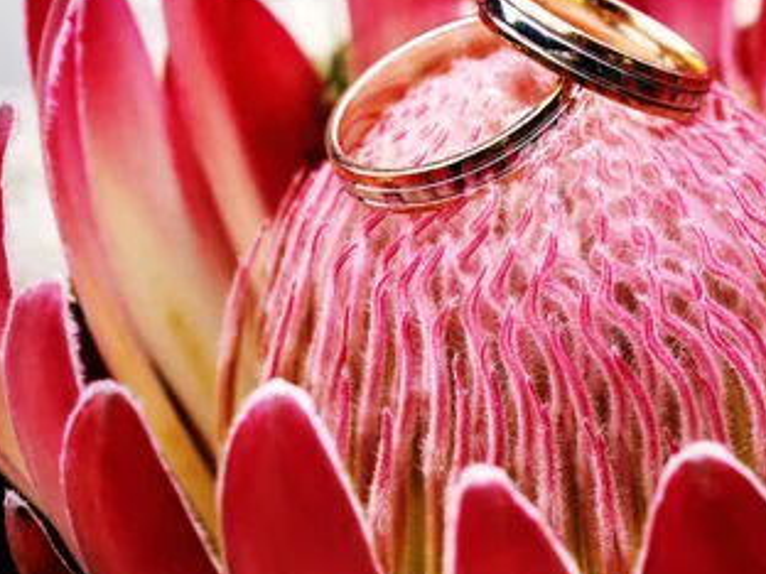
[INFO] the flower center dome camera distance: 0.203 m
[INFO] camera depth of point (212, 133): 0.238 m
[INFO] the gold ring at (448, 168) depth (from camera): 0.204 m
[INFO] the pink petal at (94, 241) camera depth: 0.218 m
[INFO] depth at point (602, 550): 0.199 m
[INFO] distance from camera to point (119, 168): 0.228 m
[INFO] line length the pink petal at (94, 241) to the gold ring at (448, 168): 0.035 m
